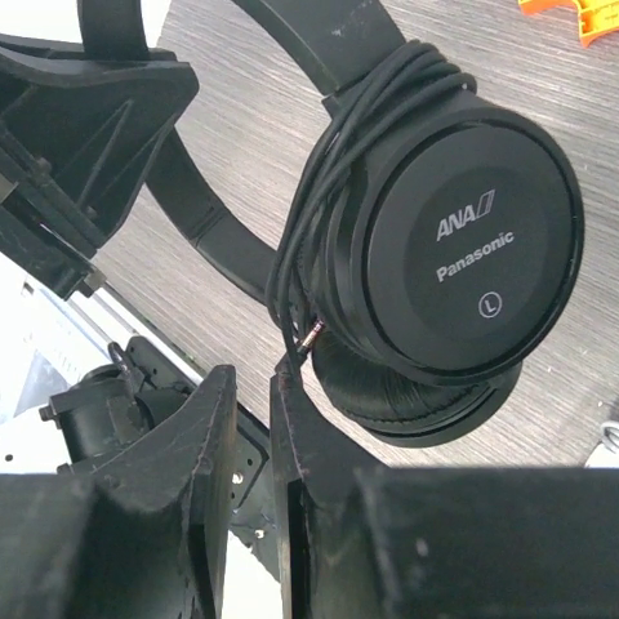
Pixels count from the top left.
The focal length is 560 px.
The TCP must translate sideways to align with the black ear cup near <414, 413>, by 5 cm right.
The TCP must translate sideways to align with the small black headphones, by 4 cm right.
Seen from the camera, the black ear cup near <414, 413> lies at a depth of 17 cm.
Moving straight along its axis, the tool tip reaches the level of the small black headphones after 1 cm.
